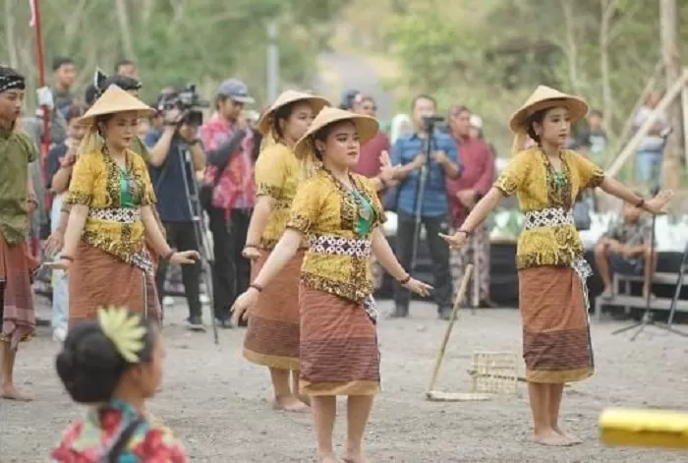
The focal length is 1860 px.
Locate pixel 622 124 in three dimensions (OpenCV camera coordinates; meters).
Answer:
(5.23, -2.01, 34.84)

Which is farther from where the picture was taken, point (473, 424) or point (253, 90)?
point (253, 90)

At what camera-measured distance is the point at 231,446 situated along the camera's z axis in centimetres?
895

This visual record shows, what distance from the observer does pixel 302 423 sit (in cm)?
983

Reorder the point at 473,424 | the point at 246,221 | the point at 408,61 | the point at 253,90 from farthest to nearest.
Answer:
the point at 253,90, the point at 408,61, the point at 246,221, the point at 473,424

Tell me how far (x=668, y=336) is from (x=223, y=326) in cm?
362

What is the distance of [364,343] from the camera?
8.28 metres

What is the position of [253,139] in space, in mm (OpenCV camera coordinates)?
(-730, -742, 14922)

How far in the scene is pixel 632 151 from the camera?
20609 millimetres

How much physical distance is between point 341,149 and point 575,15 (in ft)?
93.4

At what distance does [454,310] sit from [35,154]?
254 cm

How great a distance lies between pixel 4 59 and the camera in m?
33.0

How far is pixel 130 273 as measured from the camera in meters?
9.61

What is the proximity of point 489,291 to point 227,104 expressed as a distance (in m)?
4.42

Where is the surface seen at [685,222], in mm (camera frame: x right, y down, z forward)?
(3195, -83, 17375)

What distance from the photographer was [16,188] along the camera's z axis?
33.8ft

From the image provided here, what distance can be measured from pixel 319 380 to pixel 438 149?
800 cm

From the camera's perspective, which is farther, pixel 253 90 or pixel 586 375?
pixel 253 90

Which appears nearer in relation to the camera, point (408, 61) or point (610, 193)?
point (610, 193)

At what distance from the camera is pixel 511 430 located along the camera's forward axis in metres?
9.58

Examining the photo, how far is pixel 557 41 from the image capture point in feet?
120

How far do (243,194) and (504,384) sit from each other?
4296 millimetres

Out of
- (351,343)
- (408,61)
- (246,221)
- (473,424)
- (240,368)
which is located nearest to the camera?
(351,343)
